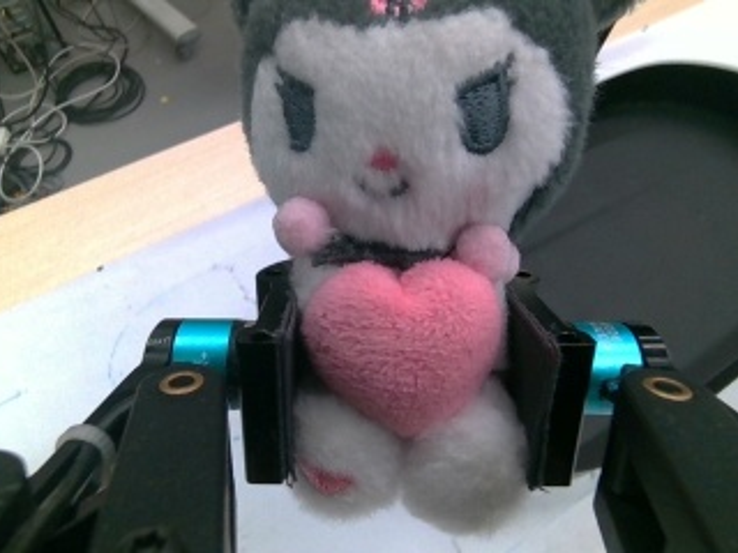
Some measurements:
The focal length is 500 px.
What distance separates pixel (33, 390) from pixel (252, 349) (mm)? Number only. 197
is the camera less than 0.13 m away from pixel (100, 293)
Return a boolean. False
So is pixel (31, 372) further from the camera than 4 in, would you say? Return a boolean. True
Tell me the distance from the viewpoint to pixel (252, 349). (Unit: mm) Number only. 74
